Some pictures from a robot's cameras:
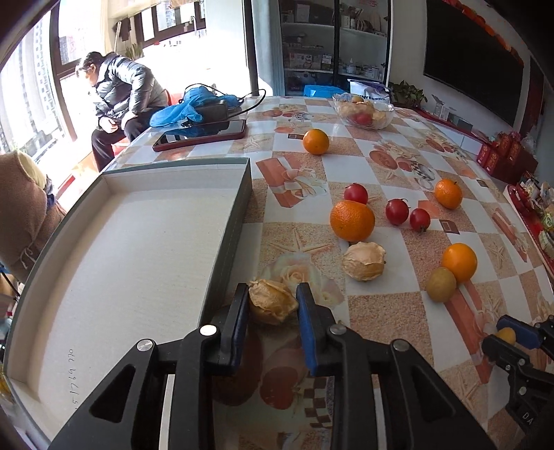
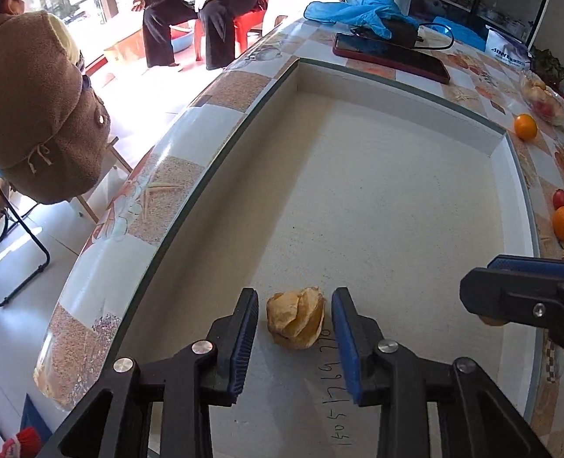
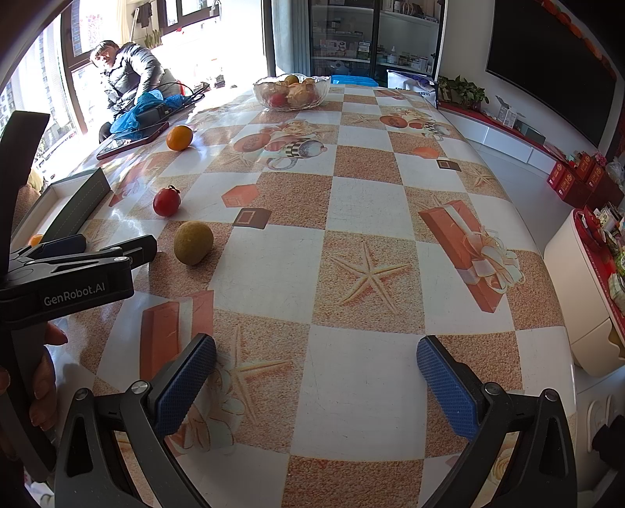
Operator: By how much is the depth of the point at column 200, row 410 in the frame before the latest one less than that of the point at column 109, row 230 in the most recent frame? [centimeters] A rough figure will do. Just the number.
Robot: 11
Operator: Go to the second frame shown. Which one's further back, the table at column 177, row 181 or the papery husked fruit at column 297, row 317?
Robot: table
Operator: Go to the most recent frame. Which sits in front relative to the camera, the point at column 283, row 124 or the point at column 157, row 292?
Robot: point at column 157, row 292
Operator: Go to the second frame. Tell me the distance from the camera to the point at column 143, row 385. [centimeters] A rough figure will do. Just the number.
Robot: 6
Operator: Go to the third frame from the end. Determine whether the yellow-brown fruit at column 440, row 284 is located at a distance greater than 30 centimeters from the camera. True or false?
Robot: false
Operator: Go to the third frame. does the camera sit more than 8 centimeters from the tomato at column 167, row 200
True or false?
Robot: true
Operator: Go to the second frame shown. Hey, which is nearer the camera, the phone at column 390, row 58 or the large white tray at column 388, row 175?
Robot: large white tray
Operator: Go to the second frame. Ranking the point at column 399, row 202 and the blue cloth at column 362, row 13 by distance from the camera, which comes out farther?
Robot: blue cloth at column 362, row 13
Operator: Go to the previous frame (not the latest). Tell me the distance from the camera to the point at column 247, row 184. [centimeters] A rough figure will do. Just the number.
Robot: 17
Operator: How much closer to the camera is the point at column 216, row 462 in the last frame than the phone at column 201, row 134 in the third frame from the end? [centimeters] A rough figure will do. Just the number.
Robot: 23
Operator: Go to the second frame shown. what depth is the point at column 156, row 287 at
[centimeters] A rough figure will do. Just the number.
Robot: 12
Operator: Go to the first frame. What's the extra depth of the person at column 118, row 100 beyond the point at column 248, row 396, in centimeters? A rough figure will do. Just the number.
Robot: 74
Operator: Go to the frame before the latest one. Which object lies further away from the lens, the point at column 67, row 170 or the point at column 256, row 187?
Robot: point at column 67, row 170
